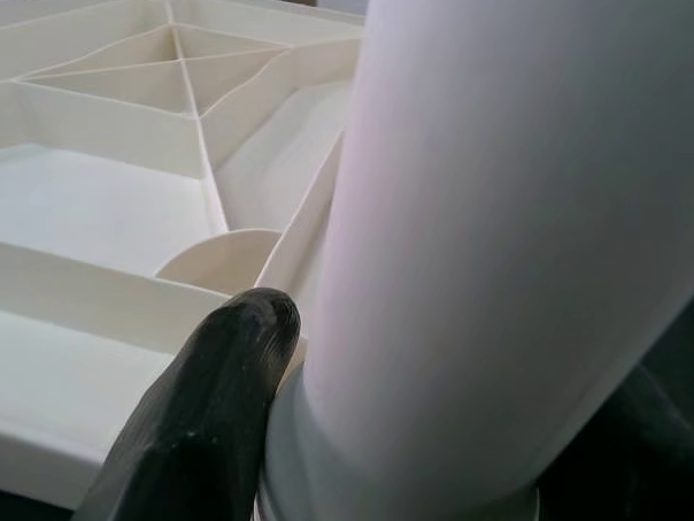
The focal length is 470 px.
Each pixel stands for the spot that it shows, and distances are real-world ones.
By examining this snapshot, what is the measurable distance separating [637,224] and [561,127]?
13 mm

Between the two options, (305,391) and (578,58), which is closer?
(578,58)

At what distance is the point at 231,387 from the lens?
62mm

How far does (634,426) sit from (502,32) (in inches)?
1.98

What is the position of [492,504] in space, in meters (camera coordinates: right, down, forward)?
(0.019, 0.032, 0.060)

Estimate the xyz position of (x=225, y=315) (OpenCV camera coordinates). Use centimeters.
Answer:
(-2.0, 0.9, 7.5)

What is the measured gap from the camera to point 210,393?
60 mm

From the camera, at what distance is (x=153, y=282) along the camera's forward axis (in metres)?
0.119

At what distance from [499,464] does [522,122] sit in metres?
0.040

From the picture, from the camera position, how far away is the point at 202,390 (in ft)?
0.197

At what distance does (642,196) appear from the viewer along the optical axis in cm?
4.4

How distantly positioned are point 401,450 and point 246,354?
2.6 centimetres

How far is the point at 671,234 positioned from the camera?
0.047m

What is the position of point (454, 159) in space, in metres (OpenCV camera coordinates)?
(0.011, -0.010, 0.047)

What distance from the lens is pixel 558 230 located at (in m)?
0.047

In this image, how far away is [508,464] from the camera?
5.7 cm

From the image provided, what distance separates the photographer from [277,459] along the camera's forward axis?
65 millimetres

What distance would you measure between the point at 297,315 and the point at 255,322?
0.046ft

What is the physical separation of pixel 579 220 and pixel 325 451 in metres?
0.041

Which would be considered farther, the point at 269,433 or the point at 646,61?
the point at 269,433

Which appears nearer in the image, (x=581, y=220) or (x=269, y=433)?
(x=581, y=220)
